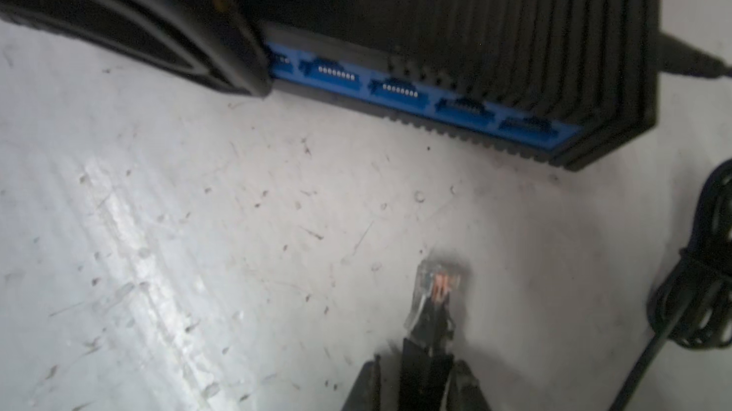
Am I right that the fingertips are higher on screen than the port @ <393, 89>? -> no
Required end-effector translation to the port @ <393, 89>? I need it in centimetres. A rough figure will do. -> left 0 centimetres, then up 7 centimetres, then forward 1 centimetre
